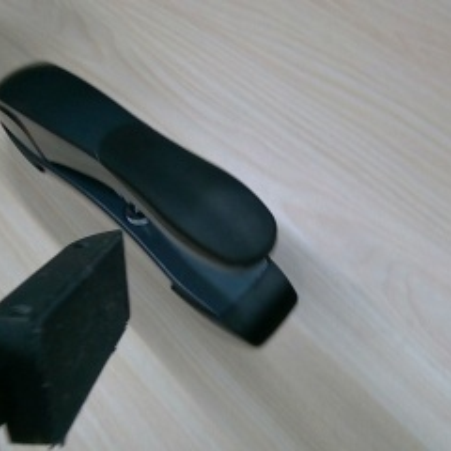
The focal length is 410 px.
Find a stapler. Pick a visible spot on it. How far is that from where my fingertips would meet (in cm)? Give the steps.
Where the fingertips would meet: pixel (291, 249), depth ≈ 11.2 cm
Stapler: pixel (196, 220), depth ≈ 17.5 cm
Ahead = object depth − fingertip depth = 17.5 − 11.2 = 6.3 cm
Right of the fingertips ≈ -3.5 cm
Down from the fingertips ≈ -0.8 cm
Distance = √(ahead² + right² + down²) = √(6.3² + (-3.5)² + (-0.8)²) = 7.3 cm
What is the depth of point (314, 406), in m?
0.213
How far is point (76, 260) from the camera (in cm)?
7.8
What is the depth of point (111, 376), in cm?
22.2
